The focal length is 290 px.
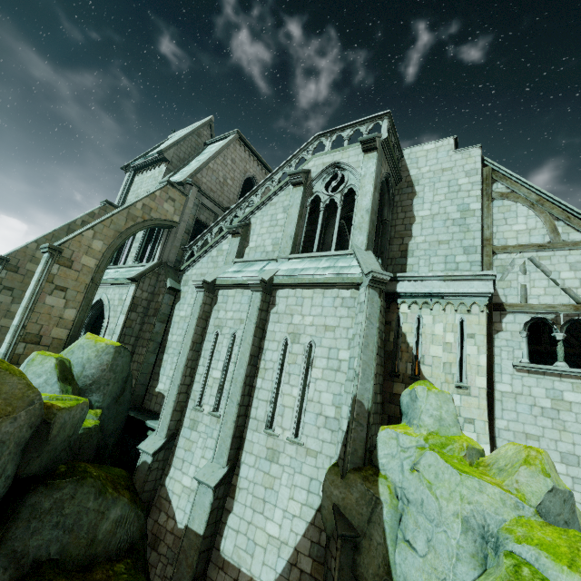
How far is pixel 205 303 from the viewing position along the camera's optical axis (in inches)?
486

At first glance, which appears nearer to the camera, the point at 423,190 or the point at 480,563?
the point at 480,563

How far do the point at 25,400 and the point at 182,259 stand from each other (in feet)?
37.5

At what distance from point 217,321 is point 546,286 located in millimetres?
12315

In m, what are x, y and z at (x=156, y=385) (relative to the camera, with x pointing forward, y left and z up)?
(14.27, 6.58, -4.66)

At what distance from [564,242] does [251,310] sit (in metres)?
11.5

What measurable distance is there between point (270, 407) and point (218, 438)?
1.97 metres

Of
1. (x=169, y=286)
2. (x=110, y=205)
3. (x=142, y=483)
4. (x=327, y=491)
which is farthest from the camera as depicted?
(x=110, y=205)

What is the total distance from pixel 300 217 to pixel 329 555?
11.2 meters

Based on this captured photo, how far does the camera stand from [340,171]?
12.7 m

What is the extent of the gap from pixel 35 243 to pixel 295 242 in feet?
51.7

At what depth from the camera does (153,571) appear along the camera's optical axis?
9.20m

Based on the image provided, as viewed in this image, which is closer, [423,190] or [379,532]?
[379,532]

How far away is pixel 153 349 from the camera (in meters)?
14.8

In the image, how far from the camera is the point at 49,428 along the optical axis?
7.26 metres

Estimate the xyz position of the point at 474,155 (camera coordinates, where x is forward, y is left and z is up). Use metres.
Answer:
(12.55, -7.94, 5.82)

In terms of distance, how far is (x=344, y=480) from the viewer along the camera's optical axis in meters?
7.29

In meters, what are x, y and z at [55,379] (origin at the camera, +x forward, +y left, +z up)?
(10.16, 8.21, -3.13)

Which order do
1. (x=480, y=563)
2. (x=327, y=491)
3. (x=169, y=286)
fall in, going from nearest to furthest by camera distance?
(x=480, y=563) < (x=327, y=491) < (x=169, y=286)

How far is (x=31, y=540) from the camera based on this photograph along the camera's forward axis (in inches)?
279

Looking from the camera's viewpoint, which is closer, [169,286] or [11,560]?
[11,560]

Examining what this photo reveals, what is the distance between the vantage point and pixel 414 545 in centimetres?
579

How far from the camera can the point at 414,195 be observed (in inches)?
527
